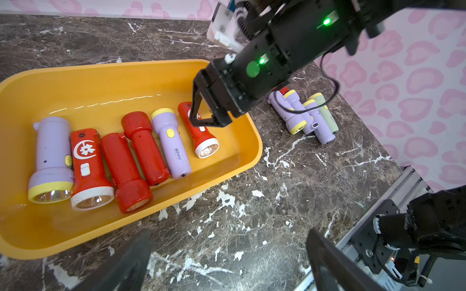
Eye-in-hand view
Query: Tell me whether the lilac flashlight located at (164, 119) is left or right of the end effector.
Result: Left.
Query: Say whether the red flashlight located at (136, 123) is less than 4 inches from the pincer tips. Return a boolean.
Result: False
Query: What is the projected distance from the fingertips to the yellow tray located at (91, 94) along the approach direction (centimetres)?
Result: 24.0 centimetres.
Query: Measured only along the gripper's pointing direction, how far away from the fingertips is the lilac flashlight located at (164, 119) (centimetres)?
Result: 21.9 centimetres.
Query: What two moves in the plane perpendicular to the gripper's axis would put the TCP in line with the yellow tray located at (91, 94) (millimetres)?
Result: Left by 247 millimetres, up by 31 millimetres.
